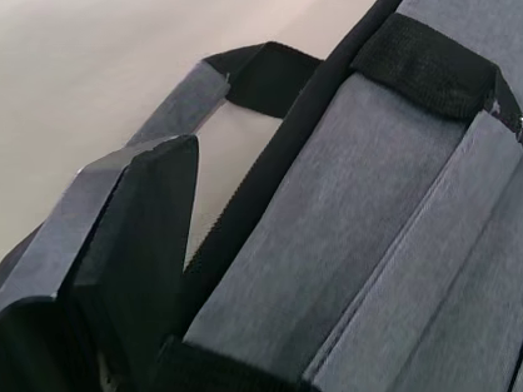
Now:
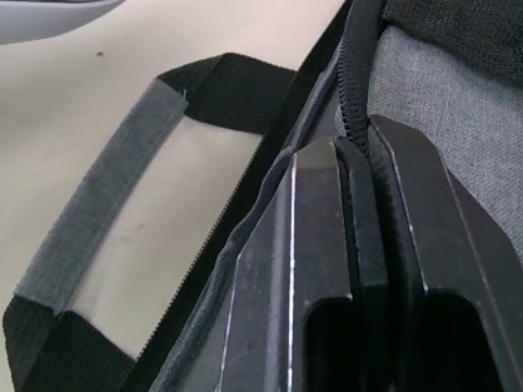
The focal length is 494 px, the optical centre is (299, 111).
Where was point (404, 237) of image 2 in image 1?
on the gripper
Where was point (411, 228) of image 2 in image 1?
on the gripper
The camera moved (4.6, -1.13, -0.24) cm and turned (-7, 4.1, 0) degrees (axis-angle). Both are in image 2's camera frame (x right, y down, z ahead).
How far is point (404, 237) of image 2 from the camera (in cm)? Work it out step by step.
In image 1: it moves with the camera, so can't triangulate
Estimated depth ≈ 6.2 cm
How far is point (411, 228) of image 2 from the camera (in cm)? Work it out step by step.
In image 1: it moves with the camera, so can't triangulate
Estimated depth ≈ 6.2 cm
